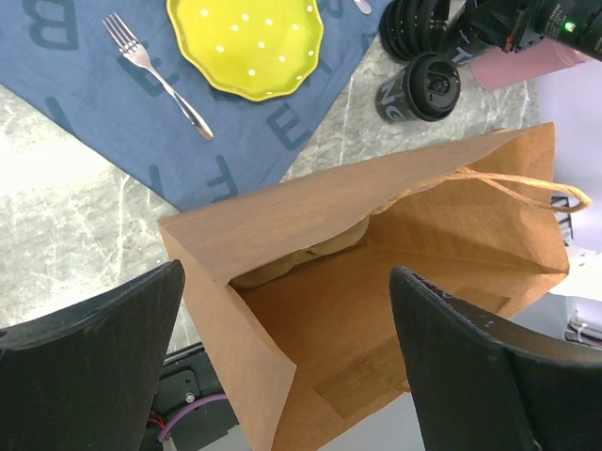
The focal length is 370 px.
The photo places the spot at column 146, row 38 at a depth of 421 millimetres.
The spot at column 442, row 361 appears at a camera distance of 94 millimetres.
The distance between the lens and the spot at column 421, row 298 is 109 millimetres.
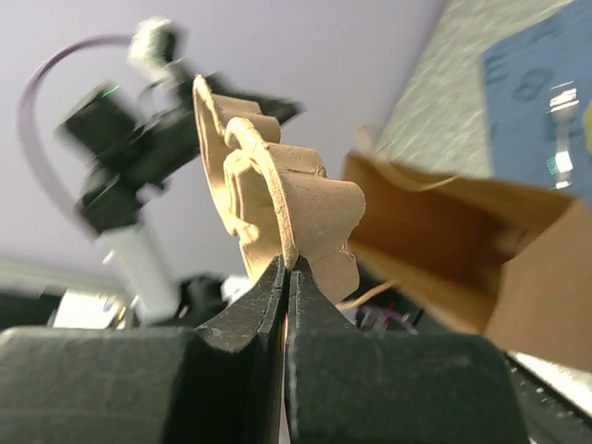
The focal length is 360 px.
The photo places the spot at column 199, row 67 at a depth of 720 millimetres.
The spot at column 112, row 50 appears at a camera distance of 650 millimetres.
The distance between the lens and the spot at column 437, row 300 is 324 millimetres.
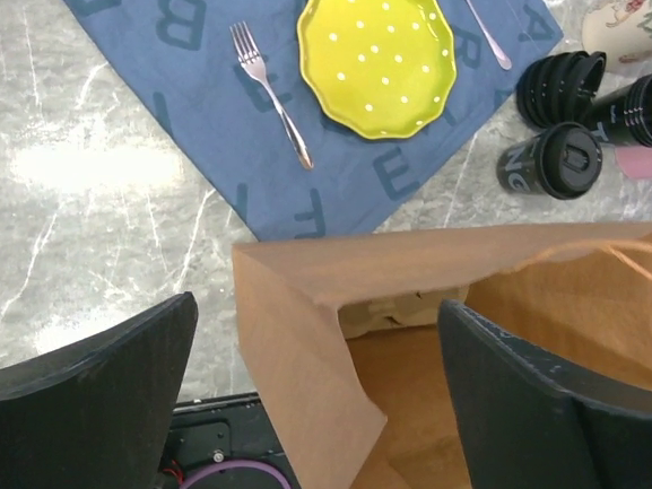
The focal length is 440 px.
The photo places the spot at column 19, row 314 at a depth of 421 millimetres.
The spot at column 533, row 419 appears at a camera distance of 77 millimetres.
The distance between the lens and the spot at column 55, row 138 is 424 millimetres.
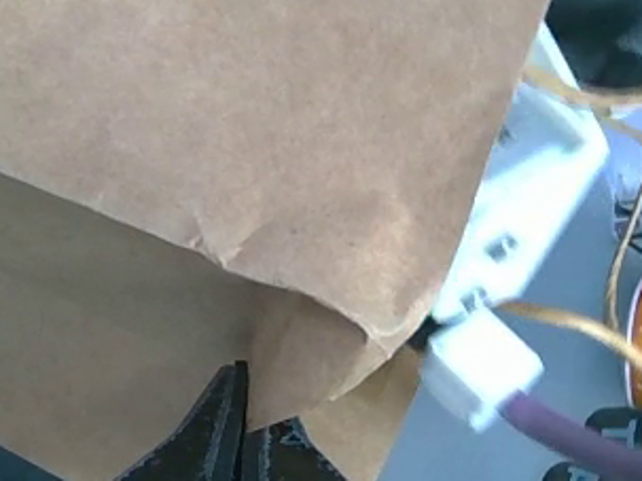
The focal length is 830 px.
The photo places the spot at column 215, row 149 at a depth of 127 millimetres.
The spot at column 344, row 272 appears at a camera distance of 118 millimetres.
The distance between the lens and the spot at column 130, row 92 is 131 millimetres.
